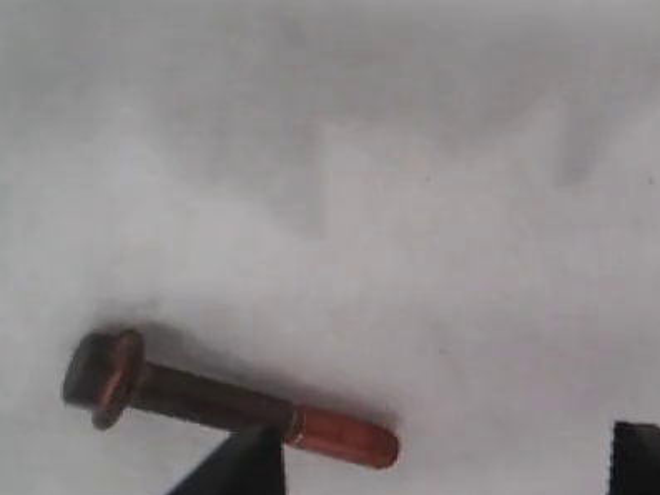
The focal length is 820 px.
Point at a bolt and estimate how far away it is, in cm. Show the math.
Location: (223, 401)
Opposite edges: (67, 370), (354, 413)
Size in the image = sqrt((354 - 67)^2 + (413 - 370)^2) = 290 px
Real size ≈ 6.2 cm
Distance from the camera = focal length * real size / size in the image = 820 * 6.2 / 290 = 17.5 cm
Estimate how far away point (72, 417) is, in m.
0.17
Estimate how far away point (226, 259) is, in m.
0.17
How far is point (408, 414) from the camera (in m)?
0.19
